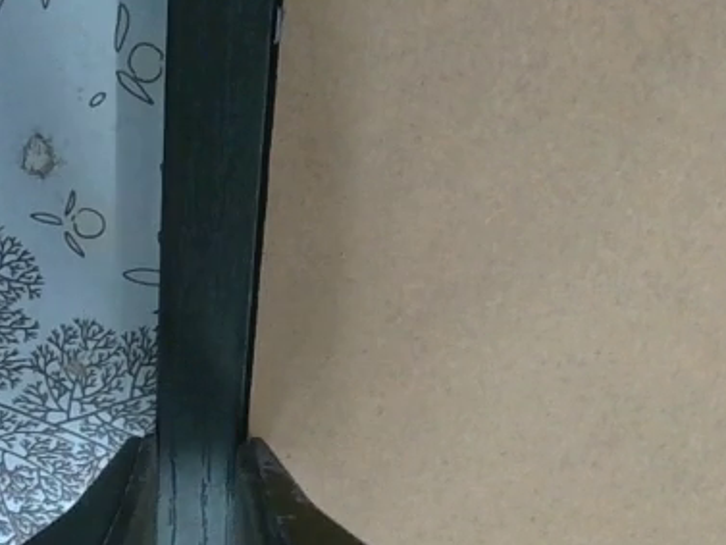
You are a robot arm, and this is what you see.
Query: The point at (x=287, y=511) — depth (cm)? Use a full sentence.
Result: The point at (x=287, y=511) has a depth from the camera of 10.3 centimetres.
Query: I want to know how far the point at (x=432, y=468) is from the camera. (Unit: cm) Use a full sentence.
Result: The point at (x=432, y=468) is at a depth of 16.7 centimetres.
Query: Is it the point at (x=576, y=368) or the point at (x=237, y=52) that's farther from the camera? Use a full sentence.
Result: Given the point at (x=576, y=368) and the point at (x=237, y=52), the farther one from the lens is the point at (x=576, y=368).
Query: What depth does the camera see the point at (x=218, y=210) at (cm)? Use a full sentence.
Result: The depth of the point at (x=218, y=210) is 13.6 centimetres.
